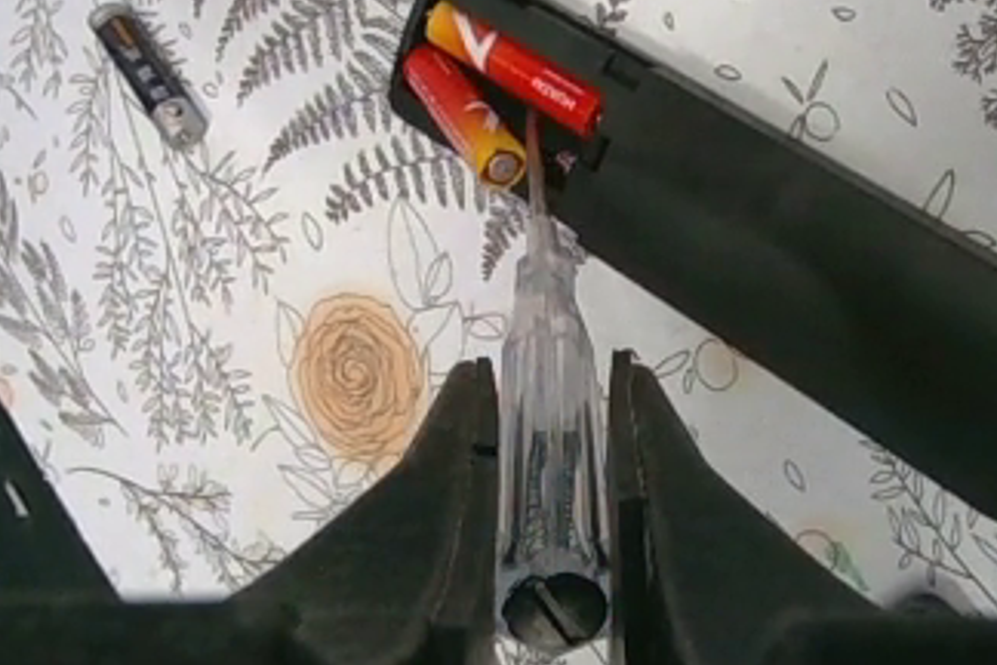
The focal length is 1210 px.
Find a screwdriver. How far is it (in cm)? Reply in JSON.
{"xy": [552, 574], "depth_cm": 11.6}
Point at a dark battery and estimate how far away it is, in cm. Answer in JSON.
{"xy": [121, 29], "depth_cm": 30.0}
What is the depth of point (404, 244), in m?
0.269
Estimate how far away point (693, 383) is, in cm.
23.6
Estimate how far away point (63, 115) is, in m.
0.326
